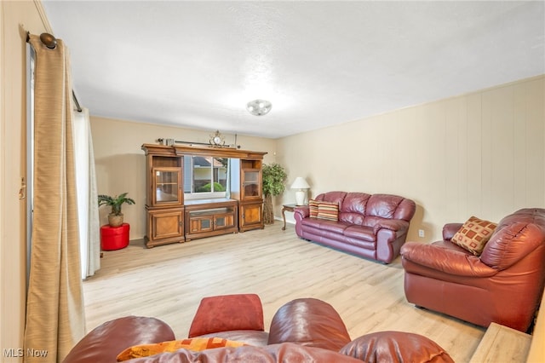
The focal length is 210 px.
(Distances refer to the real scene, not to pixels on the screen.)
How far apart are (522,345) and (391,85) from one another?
268 cm

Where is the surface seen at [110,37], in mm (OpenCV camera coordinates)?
(-1361, -1211, 1787)

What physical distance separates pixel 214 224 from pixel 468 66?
464 cm

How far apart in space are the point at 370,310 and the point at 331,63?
253 cm

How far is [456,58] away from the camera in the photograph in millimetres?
2123

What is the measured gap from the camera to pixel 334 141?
4895 mm

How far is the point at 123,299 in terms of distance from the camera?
2303 millimetres

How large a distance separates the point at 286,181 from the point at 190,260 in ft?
11.6

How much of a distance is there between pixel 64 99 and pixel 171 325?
1.91 meters

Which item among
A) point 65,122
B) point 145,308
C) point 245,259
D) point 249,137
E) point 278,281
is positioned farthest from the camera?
point 249,137

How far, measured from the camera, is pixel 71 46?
74.7 inches

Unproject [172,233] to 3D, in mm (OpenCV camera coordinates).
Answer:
(-1934, 1012, 4117)

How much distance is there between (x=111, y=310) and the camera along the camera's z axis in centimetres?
212

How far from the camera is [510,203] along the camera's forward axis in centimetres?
273

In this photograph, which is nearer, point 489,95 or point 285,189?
point 489,95

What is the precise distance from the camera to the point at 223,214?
15.6ft

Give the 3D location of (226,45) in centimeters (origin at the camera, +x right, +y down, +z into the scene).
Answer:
(-42, -122, 191)

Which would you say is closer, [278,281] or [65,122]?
[65,122]

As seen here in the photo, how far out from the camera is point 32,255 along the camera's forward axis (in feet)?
3.94

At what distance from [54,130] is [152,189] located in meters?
2.91

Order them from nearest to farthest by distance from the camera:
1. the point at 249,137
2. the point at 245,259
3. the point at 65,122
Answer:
the point at 65,122 → the point at 245,259 → the point at 249,137

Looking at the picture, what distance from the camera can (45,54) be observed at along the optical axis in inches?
49.0

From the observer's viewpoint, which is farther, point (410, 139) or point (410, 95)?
point (410, 139)
